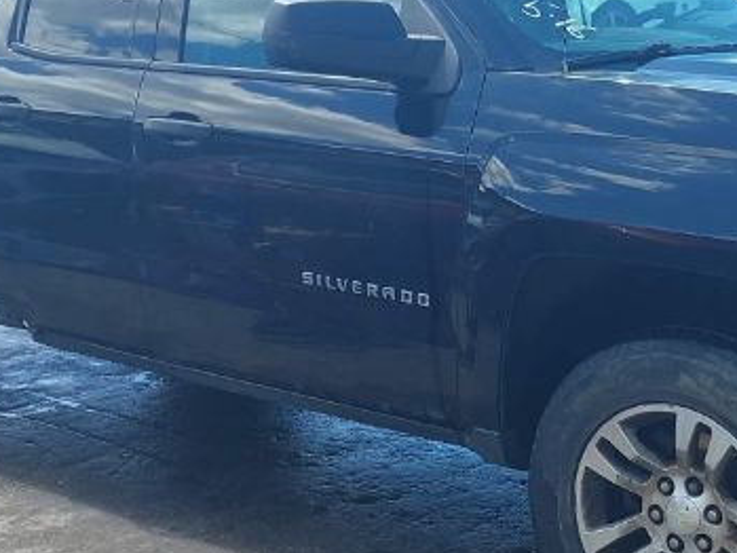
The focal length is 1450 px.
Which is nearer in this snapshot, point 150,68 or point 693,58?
point 693,58

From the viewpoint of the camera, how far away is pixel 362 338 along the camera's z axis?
3.90 meters

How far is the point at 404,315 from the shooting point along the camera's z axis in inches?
149

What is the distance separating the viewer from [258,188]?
4.05 m

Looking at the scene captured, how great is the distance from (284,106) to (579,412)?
123cm

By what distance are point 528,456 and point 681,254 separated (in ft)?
2.72

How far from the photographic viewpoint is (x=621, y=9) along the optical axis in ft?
13.1

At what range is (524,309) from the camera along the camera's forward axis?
3530 millimetres

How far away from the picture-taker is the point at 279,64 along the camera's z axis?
375 centimetres

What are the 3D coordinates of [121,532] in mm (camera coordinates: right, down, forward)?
(-755, 794, 4597)

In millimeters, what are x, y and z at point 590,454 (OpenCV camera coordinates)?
(521, 420, 3372)

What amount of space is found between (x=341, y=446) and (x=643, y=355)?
239cm

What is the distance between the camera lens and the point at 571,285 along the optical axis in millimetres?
3459

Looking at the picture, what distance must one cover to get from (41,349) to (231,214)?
3.42m

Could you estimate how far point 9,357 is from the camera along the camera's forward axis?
7.16 metres

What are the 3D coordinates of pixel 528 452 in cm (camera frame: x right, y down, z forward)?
(42, 46, 375)

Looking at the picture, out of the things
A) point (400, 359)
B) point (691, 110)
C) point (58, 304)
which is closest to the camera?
point (691, 110)

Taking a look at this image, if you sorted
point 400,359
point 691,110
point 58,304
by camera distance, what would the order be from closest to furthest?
point 691,110
point 400,359
point 58,304

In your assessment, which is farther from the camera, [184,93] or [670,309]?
[184,93]

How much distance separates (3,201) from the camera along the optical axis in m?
4.94

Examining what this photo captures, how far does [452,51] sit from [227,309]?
3.51ft

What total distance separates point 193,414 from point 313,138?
7.64 ft

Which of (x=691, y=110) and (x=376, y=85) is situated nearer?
(x=691, y=110)
